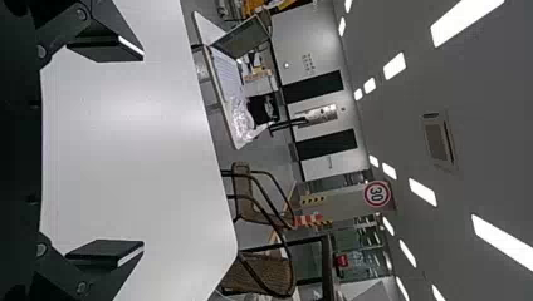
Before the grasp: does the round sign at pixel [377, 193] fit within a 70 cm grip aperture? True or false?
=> True
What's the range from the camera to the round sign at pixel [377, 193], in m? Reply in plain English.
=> In this image, the depth of the round sign at pixel [377, 193] is roughly 4.67 m.
